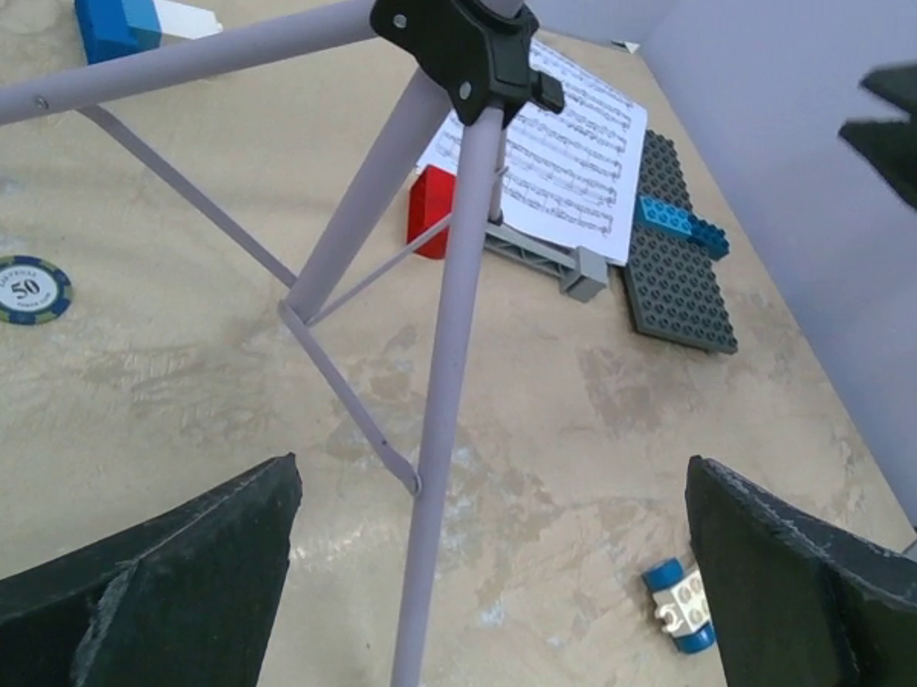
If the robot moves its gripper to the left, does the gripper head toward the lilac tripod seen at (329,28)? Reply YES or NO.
YES
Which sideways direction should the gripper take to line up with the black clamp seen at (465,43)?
left
